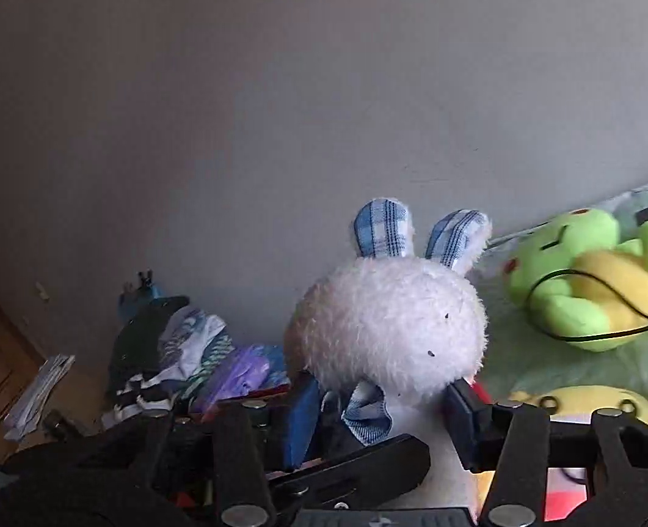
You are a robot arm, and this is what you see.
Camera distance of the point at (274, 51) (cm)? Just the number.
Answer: 63.2
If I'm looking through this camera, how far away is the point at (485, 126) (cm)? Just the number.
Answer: 56.0
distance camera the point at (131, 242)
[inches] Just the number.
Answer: 43.3
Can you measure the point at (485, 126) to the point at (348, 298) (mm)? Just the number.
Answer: 508
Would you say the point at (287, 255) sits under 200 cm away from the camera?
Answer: yes
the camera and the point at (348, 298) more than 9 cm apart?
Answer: yes
